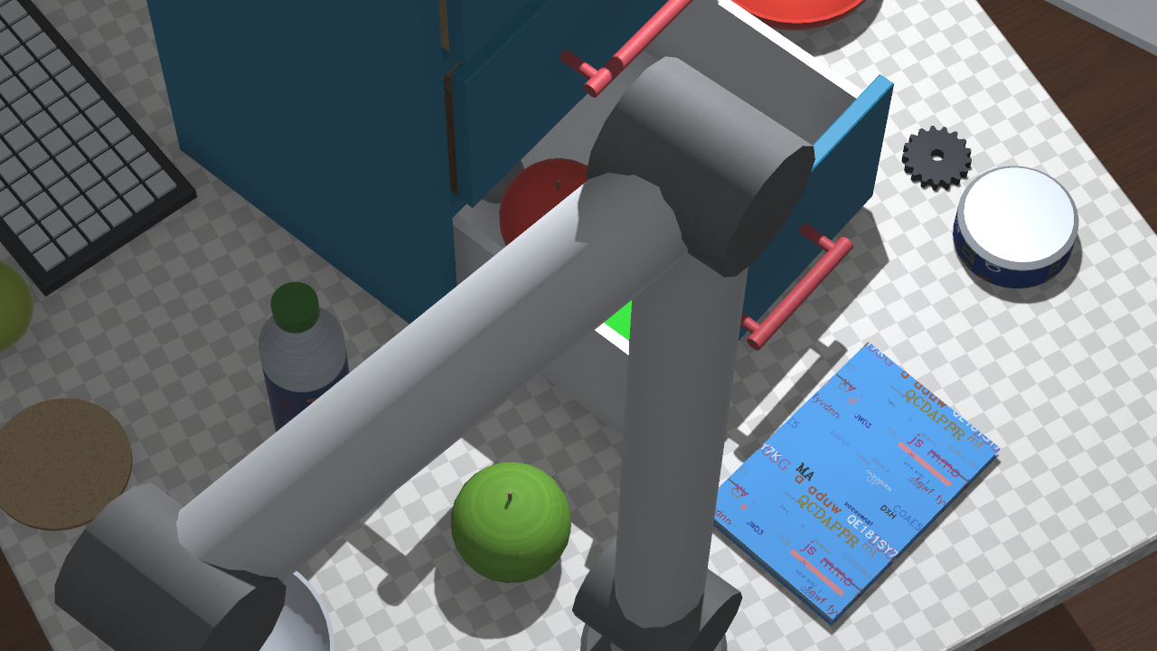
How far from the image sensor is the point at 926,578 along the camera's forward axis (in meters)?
1.852

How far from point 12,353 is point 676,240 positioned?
79.6 cm

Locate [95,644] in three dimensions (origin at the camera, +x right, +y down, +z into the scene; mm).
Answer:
(-317, 209, 1826)

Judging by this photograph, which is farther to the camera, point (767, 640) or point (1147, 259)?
point (1147, 259)

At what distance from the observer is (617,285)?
1264 mm

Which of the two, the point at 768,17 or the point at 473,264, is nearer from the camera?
the point at 473,264

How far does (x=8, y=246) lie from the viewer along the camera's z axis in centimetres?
195.4

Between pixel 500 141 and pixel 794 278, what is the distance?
0.941ft

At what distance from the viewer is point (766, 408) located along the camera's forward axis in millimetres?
1911

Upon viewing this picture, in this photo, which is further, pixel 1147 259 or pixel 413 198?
pixel 1147 259

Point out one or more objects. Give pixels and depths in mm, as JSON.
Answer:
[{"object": "coaster", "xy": [61, 464], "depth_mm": 1883}, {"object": "gear", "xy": [932, 168], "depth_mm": 1994}]

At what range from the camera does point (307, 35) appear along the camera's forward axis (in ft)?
5.584

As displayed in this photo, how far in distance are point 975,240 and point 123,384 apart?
59.9 centimetres

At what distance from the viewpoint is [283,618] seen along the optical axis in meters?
1.825

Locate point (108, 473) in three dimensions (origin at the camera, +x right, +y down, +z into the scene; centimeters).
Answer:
(-31.8, 10.0, 188.0)

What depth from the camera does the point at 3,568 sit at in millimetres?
2803

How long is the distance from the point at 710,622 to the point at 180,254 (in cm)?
50.8

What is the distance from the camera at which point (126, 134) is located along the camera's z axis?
1.994 meters
